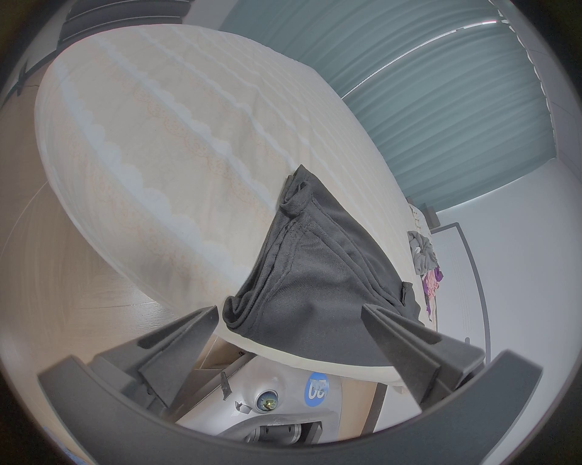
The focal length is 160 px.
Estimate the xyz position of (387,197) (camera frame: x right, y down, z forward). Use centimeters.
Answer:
(39.5, -14.3, 56.9)

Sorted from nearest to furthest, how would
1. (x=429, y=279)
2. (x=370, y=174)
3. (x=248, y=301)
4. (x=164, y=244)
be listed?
(x=164, y=244)
(x=248, y=301)
(x=370, y=174)
(x=429, y=279)

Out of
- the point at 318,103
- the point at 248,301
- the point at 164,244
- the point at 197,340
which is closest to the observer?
the point at 197,340

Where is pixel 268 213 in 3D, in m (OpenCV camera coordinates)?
(-0.020, -0.017, 0.144)

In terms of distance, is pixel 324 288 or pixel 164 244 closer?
pixel 164 244

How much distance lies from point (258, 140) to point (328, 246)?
14.6 centimetres

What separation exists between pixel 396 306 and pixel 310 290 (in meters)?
0.269

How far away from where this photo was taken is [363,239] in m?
0.247

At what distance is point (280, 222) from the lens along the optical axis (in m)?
0.150

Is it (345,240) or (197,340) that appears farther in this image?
(345,240)

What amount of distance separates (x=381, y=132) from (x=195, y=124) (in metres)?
1.693

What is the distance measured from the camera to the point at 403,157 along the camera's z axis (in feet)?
4.266

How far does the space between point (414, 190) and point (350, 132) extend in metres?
1.548

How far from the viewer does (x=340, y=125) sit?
47.5 centimetres

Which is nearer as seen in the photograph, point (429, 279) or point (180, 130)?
point (180, 130)

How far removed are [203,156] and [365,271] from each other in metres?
0.246

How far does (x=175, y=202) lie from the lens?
9.2 cm

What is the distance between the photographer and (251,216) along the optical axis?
0.132 metres

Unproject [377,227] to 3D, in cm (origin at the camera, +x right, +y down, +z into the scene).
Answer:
(21.2, -1.2, 35.2)

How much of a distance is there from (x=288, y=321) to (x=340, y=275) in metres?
0.083

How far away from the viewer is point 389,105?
3.313 ft

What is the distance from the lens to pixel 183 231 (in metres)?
0.093

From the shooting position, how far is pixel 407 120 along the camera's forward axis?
1032 mm
